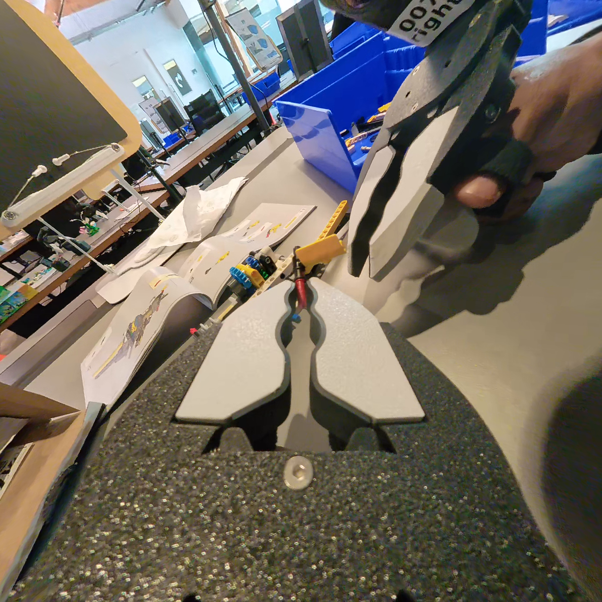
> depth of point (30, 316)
Measured from the camera, point (30, 316) is 136.5 cm away.
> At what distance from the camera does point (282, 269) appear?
Point (282, 269) has a depth from the camera of 21.3 cm.
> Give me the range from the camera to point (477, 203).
Point (477, 203) lies at roughly 13.2 cm from the camera.
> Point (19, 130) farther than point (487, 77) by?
Point (19, 130) is more remote from the camera than point (487, 77) by 26.7 cm.
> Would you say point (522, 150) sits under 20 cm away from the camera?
Yes
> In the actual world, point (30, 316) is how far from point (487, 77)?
The distance from point (30, 316) to point (487, 77) is 199.6 cm.
